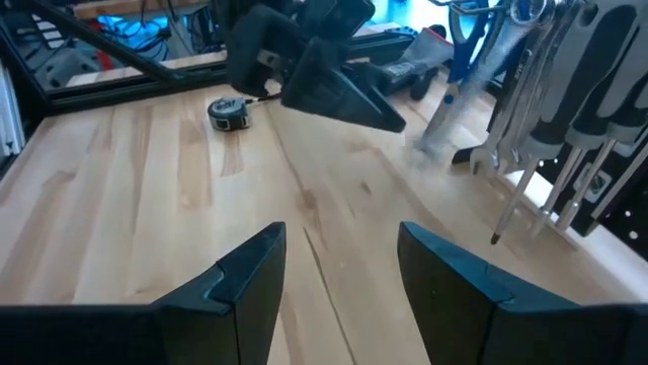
To tap the round tape measure located at <228, 113> on the edge nearest to the gripper, which edge should the gripper aim for, left or right as seen by the camera?
right
I want to add a text label beside the round tape measure located at <228, 113> on its side facing the gripper. Should it go to the left or right of the round tape measure located at <228, 113>?
right
